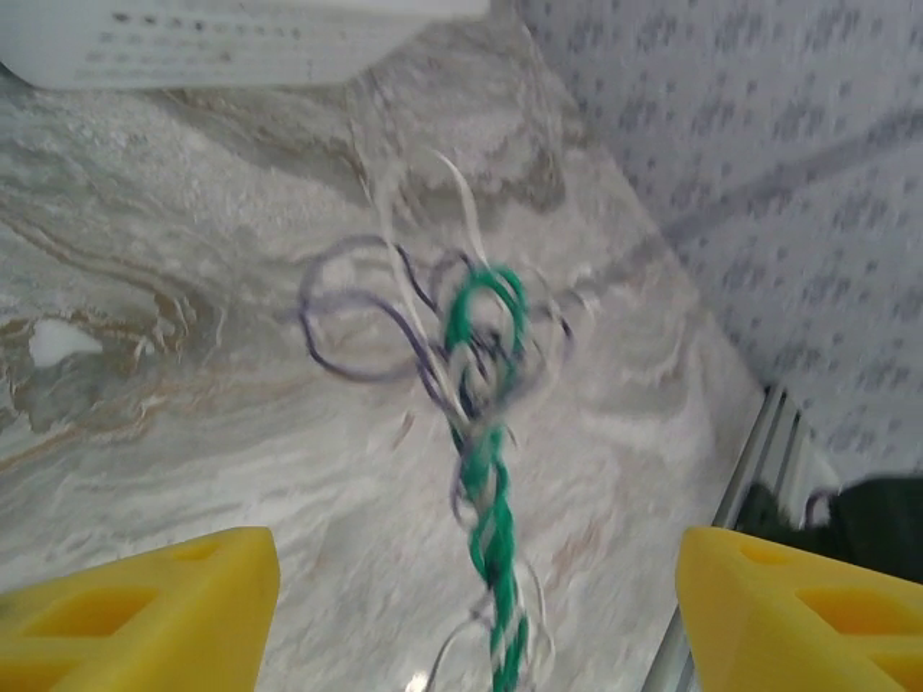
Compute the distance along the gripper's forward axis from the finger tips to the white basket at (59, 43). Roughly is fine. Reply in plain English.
The axial distance from the jaws to the white basket at (59, 43) is 0.16 meters.

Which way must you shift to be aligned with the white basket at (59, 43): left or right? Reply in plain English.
In the photo, the white basket at (59, 43) is found to the left of the gripper.

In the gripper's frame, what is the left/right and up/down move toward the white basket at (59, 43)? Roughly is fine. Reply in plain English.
To center the white basket at (59, 43) on the tool axis, the gripper moves 0.15 meters to the left and 0.08 meters up.

